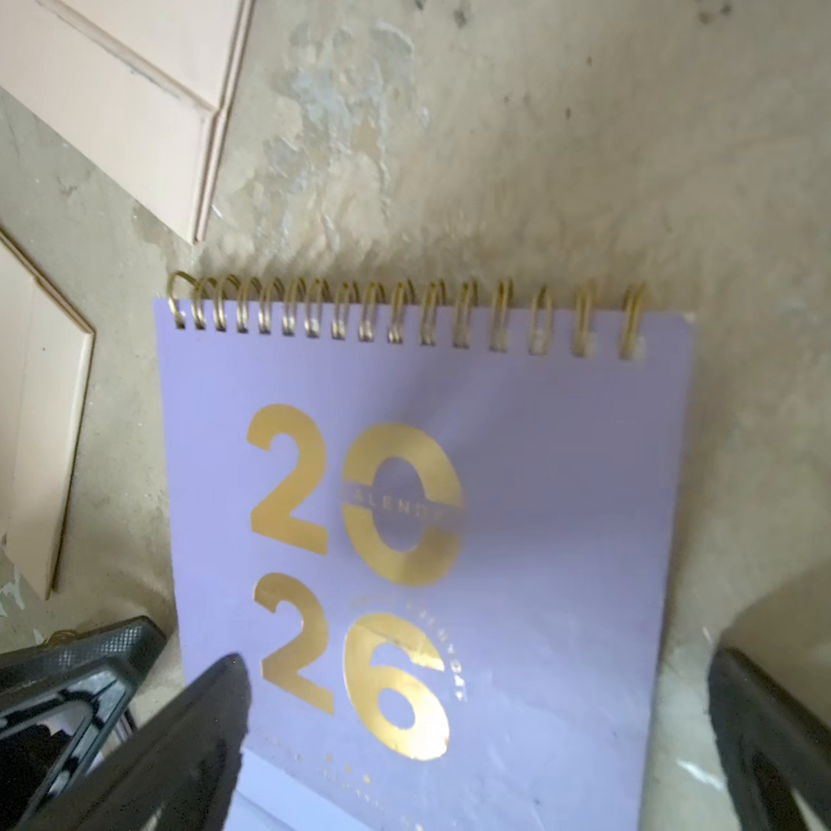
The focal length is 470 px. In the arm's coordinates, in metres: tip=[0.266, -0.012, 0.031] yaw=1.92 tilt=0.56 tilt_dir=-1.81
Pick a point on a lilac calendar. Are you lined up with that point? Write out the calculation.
Lilac calendar: at (422, 477)
Where the gripper would land: (514, 632)
Gap right in the image ≈ -0.025 m
Gap up in the image ≈ 0.033 m
Image right, in the arm's axes = (cos(yaw), sin(yaw)) = (cos(1.92), sin(1.92)) = (-0.342, 0.940)
Image up, in the arm's axes = (-sin(yaw), cos(yaw)) = (-0.940, -0.342)
Move = gap right · image right + gap up · image up = -0.025 · (-0.342, 0.940) + 0.033 · (-0.940, -0.342) = (-0.022, -0.035) m
New position = tip + move = (0.266, -0.012) + (-0.022, -0.035) = (0.244, -0.047) m
Distance to move = √((-0.022)² + (-0.035)²) = 0.041 m
Lined up (within 0.02 m)? 0.041 ≥ 0.02, so no
